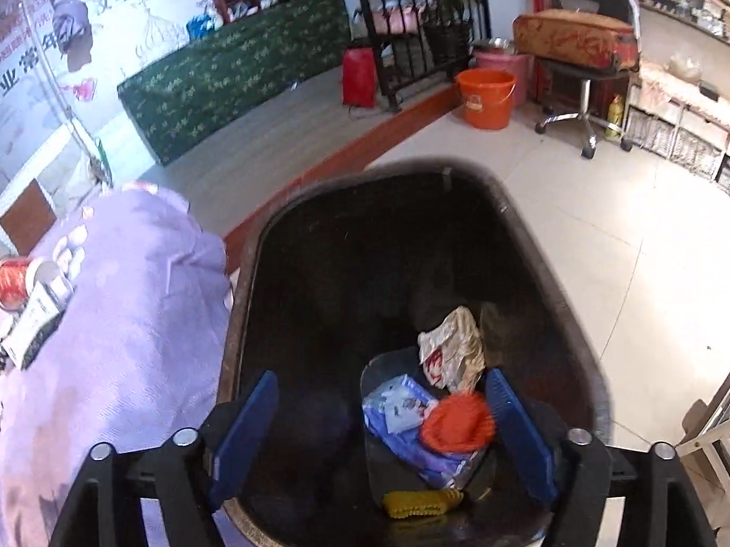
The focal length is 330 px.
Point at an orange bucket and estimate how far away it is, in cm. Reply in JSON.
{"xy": [486, 98], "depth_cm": 129.1}
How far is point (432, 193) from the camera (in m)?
0.296
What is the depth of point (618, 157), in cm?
115.4
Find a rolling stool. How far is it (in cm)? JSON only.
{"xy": [580, 74], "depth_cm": 92.8}
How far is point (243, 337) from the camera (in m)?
0.197
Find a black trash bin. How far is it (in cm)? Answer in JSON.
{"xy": [255, 284], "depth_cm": 23.0}
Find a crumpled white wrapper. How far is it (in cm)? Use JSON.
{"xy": [452, 348], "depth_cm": 39.2}
